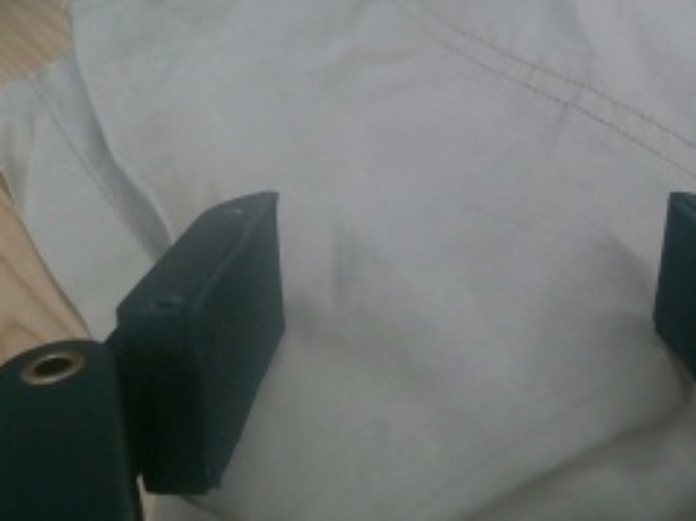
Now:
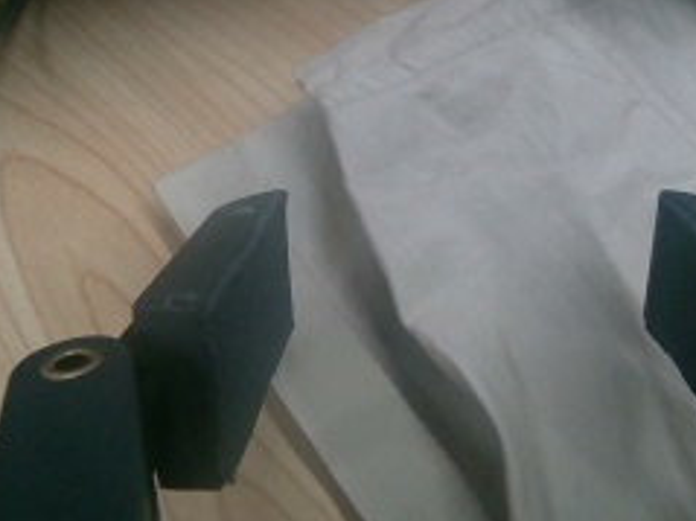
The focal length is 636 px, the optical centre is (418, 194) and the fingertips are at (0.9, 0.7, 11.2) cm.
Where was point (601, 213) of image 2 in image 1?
[312, 87]
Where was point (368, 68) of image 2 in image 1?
out of view
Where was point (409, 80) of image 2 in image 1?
out of view
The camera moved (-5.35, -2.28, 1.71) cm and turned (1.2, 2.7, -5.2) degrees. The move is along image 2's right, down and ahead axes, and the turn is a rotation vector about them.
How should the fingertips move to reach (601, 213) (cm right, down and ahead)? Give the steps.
Match in image 1: (312, 87)
Lens distortion: small
With the camera's turn undone = (312, 87) rotated by (-1.2, -2.7, 5.2) degrees = (291, 89)
Shift in x = 291 - 601 = -310 px
Pixels from centre = 291 - 418 = -127 px
Depth = (focal length * move right - pixels from centre * move ahead) / shift = (636 * (-5.35) - (-127) * 1.71) / (-310) = (-3402.6 - (-217.17)) / (-310) = -3185.43 / (-310) = 10.3 cm
Right of the camera = (x - centre x) * depth / focal length = (601 - 418) * 10.3 / 636 = 3.0 cm
Down from the camera = (y - centre y) * depth / focal length = (213 - 194) * 10.3 / 636 = 0.3 cm
Offset = (right, down, depth) - fingertips = (3.0, 0.3, 10.3) - (0.9, 0.7, 11.2) = (2.1, -0.4, -0.9) cm
Would closing now pinch that exact spot? maybe
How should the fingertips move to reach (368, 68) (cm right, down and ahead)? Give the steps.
Match in image 1: out of view, so can't triangulate
Estimated depth ~ 11.6 cm
Right of the camera = (x - centre x) * depth / focal length = (368 - 418) * 11.6 / 636 = -0.9 cm
Down from the camera = (y - centre y) * depth / focal length = (68 - 194) * 11.6 / 636 = -2.3 cm
Offset = (right, down, depth) - fingertips = (-0.9, -2.3, 11.6) - (0.9, 0.7, 11.2) = (-1.8, -3.0, 0.4) cm
Would closing now pinch that exact spot? no
